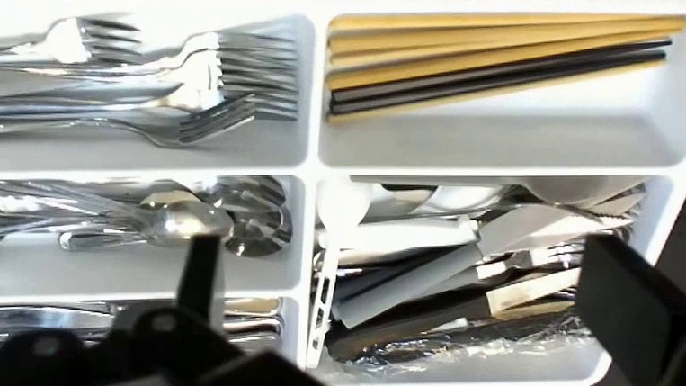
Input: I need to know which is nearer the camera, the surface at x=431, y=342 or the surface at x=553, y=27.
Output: surface at x=553, y=27
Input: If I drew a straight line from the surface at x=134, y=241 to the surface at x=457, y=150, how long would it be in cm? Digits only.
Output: 21.2
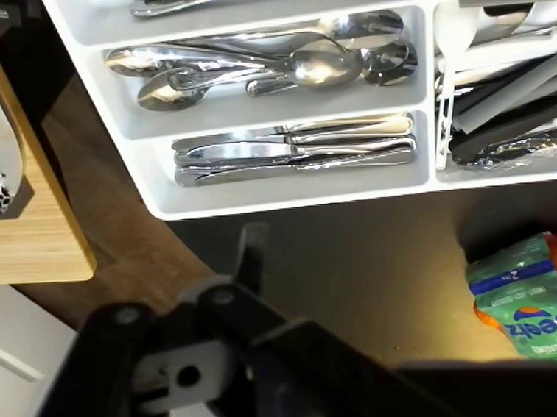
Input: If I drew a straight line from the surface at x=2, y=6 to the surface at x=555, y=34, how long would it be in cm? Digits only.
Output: 42.0
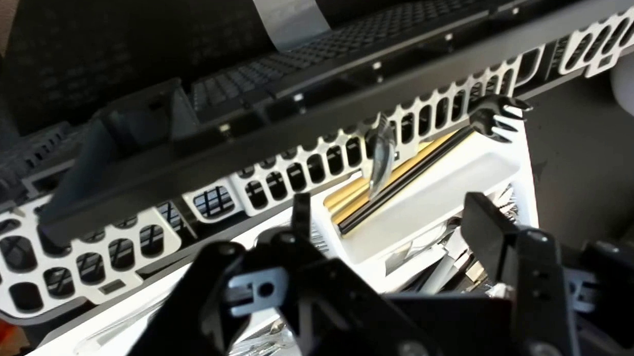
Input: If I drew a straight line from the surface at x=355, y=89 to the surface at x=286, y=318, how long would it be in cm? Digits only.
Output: 7.3
